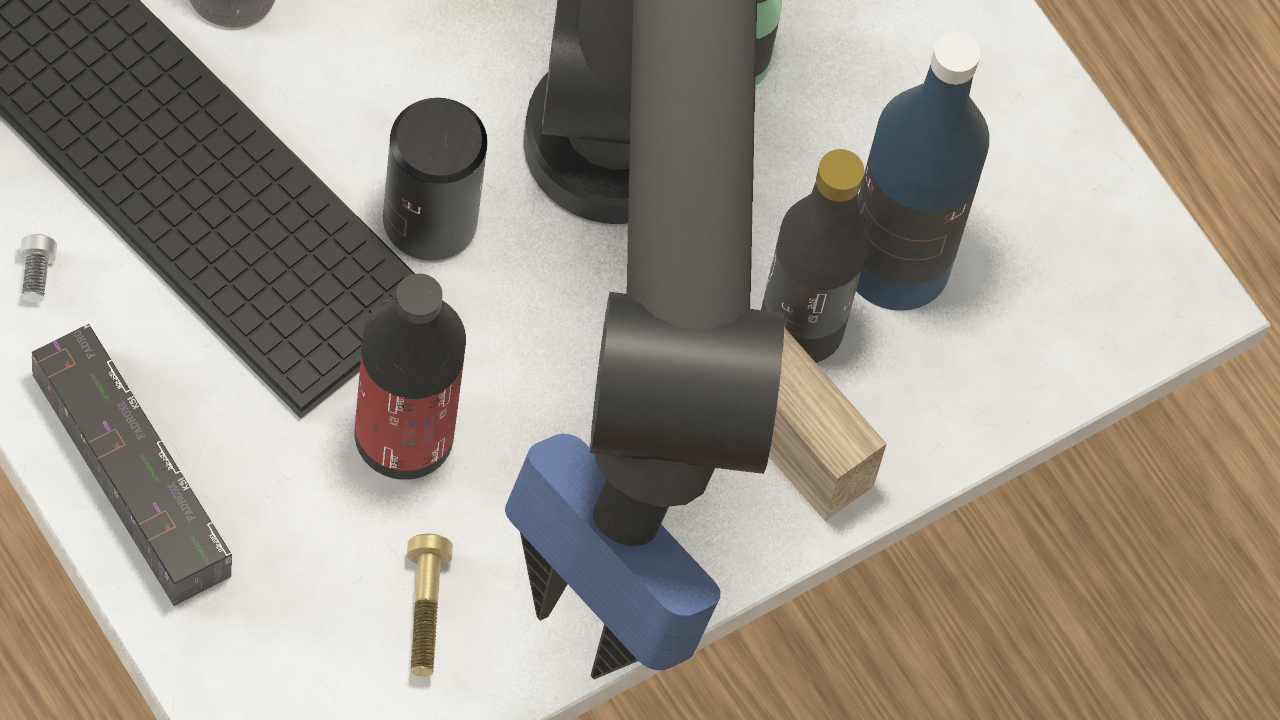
**So how far away from us is the bottle at <409, 381> in this picture? Tell me briefly.**
Approximately 3.45 m.

**Looking at this photo, what's the depth of the spot at <90, 44>? Tell me briefly.**
3.69 m from the camera.

**Looking at this photo, what's the depth of the block at <821, 436>? Answer in a sentence.**
The camera is 3.55 m from the block at <821, 436>.

